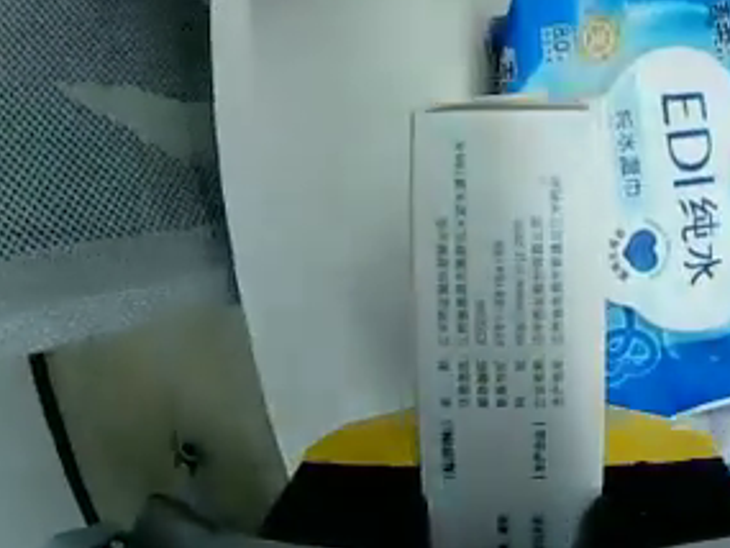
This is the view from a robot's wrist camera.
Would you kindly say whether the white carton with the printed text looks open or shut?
The white carton looks shut.

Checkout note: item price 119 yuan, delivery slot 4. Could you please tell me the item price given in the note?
The item price given is 119 yuan.

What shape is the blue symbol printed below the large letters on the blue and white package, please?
The blue symbol is shaped like a heart.

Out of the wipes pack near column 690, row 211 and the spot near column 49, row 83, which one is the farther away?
the spot near column 49, row 83

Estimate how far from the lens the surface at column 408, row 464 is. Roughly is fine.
90 millimetres

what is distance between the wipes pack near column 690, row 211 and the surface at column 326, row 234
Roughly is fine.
158 millimetres

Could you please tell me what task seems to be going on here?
A gripper seems to be picking up or holding a small white box with printed text.

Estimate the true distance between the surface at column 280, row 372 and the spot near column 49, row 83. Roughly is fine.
180 millimetres

